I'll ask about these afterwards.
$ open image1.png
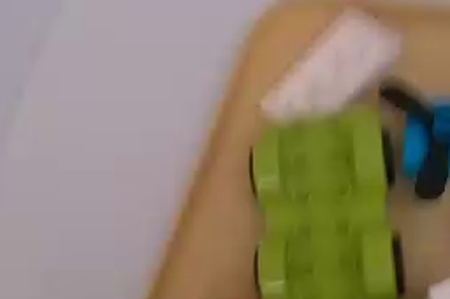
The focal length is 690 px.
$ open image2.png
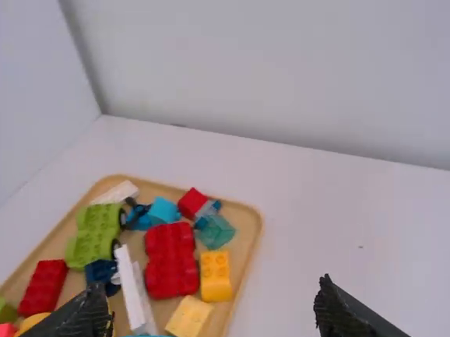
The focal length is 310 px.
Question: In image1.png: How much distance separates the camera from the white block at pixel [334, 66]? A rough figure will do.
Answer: 262 millimeters.

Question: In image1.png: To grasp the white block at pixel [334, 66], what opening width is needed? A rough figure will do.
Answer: 26 millimeters.

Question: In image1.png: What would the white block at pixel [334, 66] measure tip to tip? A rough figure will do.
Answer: 51 millimeters.

